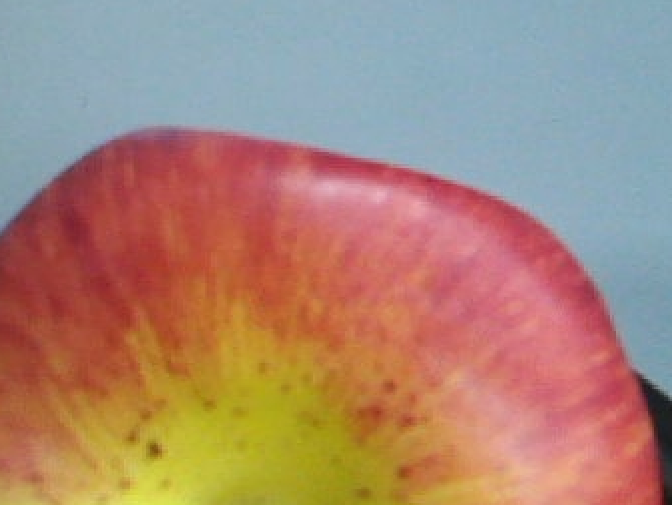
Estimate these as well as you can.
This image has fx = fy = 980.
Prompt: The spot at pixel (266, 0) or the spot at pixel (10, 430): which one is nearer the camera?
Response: That's the spot at pixel (10, 430).

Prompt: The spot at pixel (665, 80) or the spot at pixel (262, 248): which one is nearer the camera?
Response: That's the spot at pixel (262, 248).

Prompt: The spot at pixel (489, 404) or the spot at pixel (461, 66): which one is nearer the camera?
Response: That's the spot at pixel (489, 404).

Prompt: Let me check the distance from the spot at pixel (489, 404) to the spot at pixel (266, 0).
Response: ~1.35 m

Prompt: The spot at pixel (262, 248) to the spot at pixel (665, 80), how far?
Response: About 1.38 m apart.

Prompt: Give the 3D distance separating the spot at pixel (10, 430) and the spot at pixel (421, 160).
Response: My estimate is 1.21 m.

